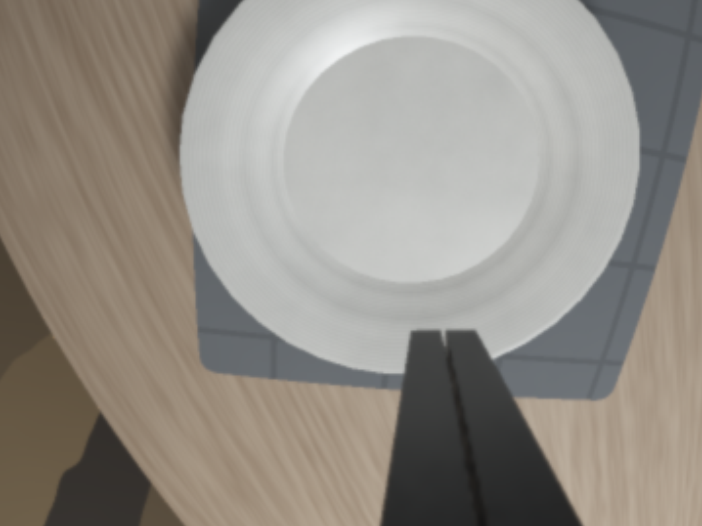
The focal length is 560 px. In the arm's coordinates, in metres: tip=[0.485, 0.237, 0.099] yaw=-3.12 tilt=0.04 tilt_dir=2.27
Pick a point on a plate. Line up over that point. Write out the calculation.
Plate: at (409, 147)
Going straight down, the gripper lands at: (412, 181)
Error right in the picture: about -0.002 m
Error up in the picture: about 0.015 m
Picture right, in the arm's axes = (cos(yaw), sin(yaw)) = (cos(-3.12), sin(-3.12)) = (-1.000, -0.022)
Picture up, in the arm's axes = (-sin(yaw), cos(yaw)) = (0.022, -1.000)
Move = error right * picture right + error up * picture up = -0.002 * (-1.000, -0.022) + 0.015 * (0.022, -1.000) = (0.002, -0.015) m
Target = tip + move = (0.485, 0.237) + (0.002, -0.015) = (0.487, 0.222) m
Distance to move = sqrt(0.002^2 + (-0.015)^2) = 0.015 m
Lined up before moving (within 0.02 m)? 0.015 < 0.02, so yes
